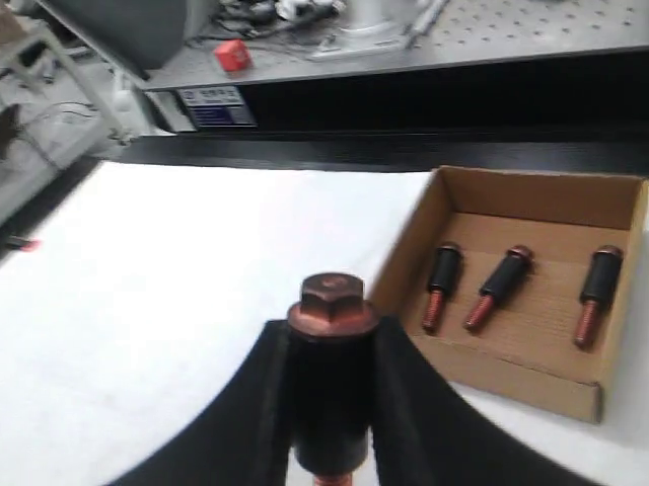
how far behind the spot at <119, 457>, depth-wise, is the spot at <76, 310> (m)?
0.112 m
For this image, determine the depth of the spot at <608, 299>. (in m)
0.314 m
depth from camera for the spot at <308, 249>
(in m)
0.418 m
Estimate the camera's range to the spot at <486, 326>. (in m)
0.330 m
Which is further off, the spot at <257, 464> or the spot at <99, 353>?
the spot at <99, 353>
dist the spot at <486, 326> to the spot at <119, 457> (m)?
0.260 m
